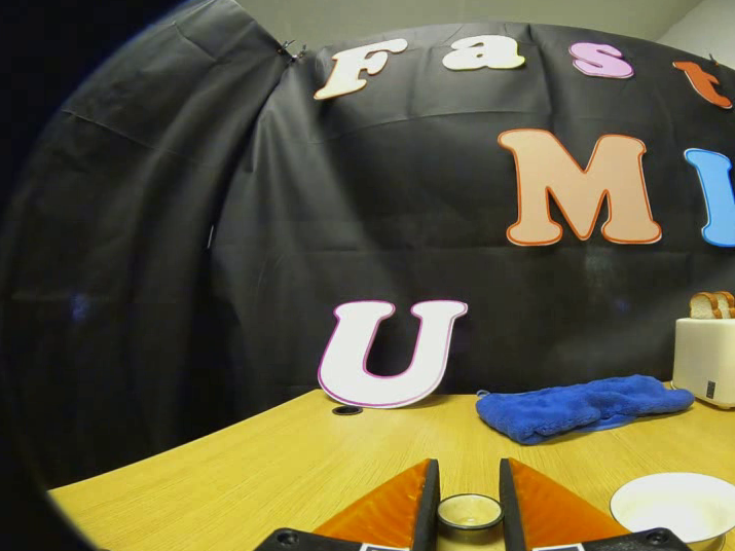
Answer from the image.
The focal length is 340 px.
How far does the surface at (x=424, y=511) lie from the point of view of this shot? 8.4 cm or so.
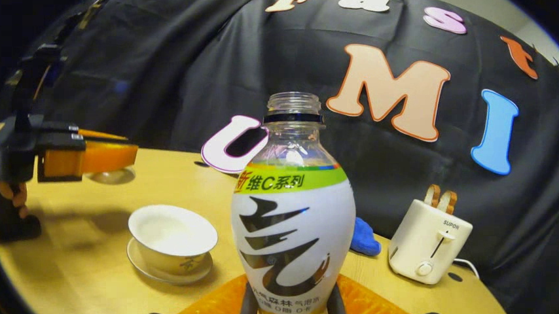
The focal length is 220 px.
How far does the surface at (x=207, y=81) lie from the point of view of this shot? 100.4 cm or so.
